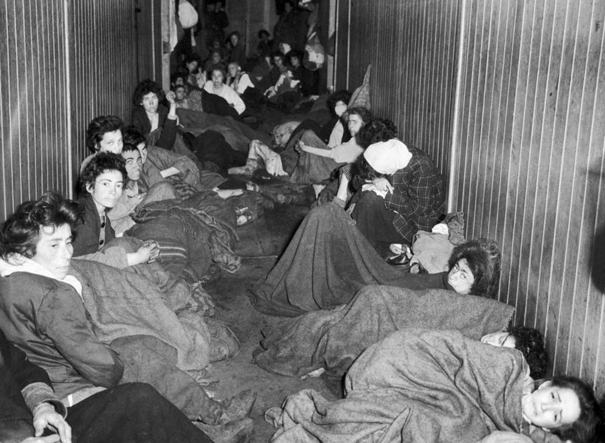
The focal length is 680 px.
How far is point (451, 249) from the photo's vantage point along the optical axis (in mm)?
4500

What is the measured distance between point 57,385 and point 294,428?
39.9 inches

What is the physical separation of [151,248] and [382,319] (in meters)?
1.49

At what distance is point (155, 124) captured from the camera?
730 centimetres

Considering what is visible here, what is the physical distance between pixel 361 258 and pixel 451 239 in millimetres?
656

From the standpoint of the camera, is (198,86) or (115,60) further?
(198,86)

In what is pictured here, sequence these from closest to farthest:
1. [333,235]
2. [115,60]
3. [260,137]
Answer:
[333,235]
[115,60]
[260,137]

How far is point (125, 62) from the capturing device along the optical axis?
24.5ft

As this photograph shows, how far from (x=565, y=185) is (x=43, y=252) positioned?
2390 mm

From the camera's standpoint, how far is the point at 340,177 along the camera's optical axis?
562cm

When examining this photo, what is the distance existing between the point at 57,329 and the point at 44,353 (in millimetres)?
188

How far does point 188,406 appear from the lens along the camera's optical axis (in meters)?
3.10

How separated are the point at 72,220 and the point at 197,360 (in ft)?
3.56

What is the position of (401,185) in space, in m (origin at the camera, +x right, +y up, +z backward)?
(0.74, 0.27, -5.07)

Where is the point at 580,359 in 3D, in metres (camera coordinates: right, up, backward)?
(1.24, -0.62, -3.04)

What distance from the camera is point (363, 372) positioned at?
3062 mm

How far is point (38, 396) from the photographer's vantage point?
2.51 metres

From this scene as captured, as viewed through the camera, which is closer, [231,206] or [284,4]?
[231,206]

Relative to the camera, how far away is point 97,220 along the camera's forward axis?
167 inches

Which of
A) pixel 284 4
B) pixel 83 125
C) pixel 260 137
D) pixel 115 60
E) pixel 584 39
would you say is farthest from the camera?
pixel 284 4

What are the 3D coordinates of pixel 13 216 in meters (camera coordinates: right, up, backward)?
(-1.23, 0.02, -2.89)

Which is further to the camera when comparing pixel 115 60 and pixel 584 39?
pixel 115 60

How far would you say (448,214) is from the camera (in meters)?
4.87
